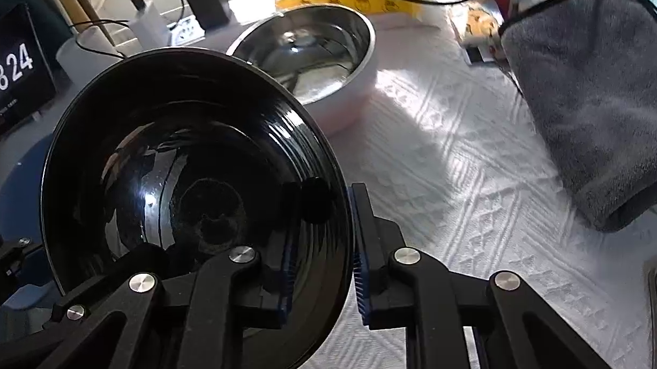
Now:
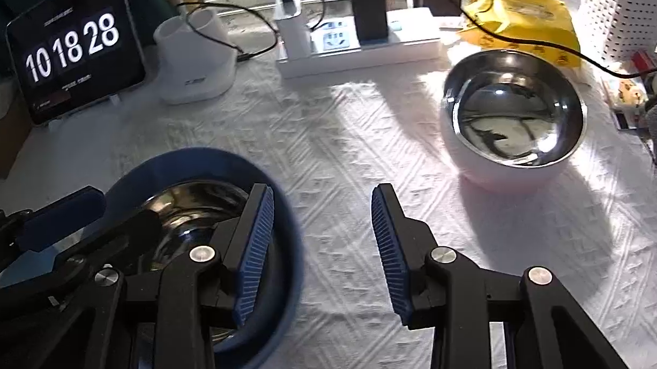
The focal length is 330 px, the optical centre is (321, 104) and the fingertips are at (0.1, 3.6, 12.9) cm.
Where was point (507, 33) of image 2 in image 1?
out of view
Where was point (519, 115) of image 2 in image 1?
[315, 64]
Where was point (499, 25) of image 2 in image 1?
out of view
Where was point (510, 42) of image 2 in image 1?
[328, 0]
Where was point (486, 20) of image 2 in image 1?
out of view
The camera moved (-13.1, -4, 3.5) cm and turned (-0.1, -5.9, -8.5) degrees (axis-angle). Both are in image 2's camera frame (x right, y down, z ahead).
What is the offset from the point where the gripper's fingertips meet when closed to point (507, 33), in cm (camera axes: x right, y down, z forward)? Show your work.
Match in image 1: out of view, so can't triangulate
Depth by eye ≈ 27.8 cm
Right of the camera ≈ 18.0 cm
Down from the camera ≈ -6.9 cm
Offset = (right, down, depth) − fingertips = (18.0, -6.9, 27.8) − (0.1, 3.6, 12.9) = (17.9, -10.5, 14.9) cm
Between the fingers? no
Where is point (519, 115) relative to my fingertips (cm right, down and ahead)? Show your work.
Match in image 1: (315, 64)
Lens distortion: too large to triangulate
Depth by eye ≈ 22.9 cm
Right of the camera ≈ 15.8 cm
Down from the camera ≈ 0.8 cm
Offset = (right, down, depth) − fingertips = (15.8, 0.8, 22.9) − (0.1, 3.6, 12.9) = (15.7, -2.8, 10.0) cm
Between the fingers? no
